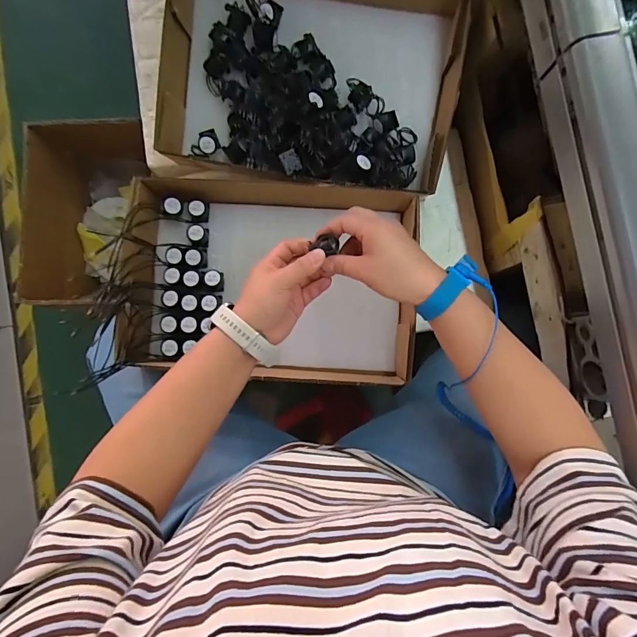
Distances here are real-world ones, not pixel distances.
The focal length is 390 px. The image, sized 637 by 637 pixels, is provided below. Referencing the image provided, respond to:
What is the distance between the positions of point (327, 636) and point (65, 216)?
871 mm

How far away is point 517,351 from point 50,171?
0.85 metres

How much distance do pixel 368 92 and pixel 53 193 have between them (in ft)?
2.06

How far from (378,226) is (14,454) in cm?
169.3

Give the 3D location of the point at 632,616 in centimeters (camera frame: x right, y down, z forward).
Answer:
(16.7, 15.8, 20.7)

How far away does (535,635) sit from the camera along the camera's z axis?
203 millimetres

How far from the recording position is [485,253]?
1.808 ft

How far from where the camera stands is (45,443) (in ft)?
3.32

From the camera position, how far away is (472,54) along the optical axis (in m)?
0.49

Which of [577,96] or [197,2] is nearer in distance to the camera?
[577,96]

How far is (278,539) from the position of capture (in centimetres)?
25.6

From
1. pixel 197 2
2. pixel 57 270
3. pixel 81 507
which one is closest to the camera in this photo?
pixel 81 507

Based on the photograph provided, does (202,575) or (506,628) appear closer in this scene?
(506,628)

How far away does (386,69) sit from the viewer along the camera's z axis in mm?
536

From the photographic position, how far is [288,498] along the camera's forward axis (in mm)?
313

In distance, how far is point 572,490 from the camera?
300 millimetres

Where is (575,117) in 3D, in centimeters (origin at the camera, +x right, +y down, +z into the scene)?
(22.2, -17.4, 33.6)

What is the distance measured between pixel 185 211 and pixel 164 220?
0.105 ft

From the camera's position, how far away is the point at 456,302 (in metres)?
0.35

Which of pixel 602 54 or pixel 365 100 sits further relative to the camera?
pixel 365 100

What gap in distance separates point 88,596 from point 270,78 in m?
0.57

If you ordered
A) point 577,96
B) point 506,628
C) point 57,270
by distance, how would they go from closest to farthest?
point 506,628 → point 577,96 → point 57,270

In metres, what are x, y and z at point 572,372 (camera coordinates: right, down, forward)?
(0.271, 0.058, 0.416)
